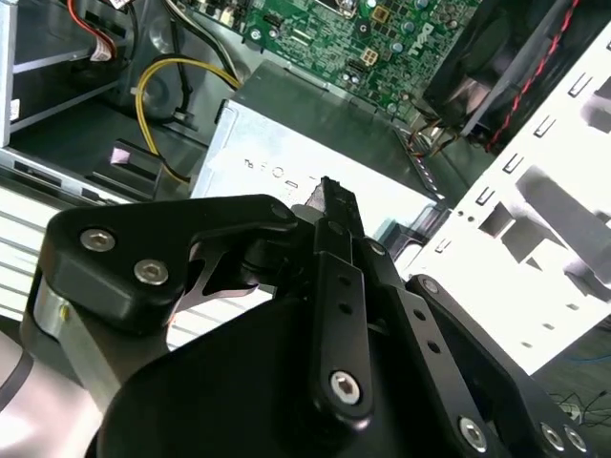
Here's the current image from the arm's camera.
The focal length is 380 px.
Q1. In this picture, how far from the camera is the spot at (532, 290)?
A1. The spot at (532, 290) sits about 45.7 centimetres away.

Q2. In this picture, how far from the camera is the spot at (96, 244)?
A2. The spot at (96, 244) sits about 7.5 centimetres away.

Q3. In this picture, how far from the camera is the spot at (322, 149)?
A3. The spot at (322, 149) sits about 21.2 centimetres away.

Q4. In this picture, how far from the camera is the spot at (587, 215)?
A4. The spot at (587, 215) sits about 31.9 centimetres away.

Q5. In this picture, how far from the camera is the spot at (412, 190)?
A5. The spot at (412, 190) sits about 22.3 centimetres away.

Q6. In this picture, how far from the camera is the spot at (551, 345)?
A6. The spot at (551, 345) sits about 50.8 centimetres away.

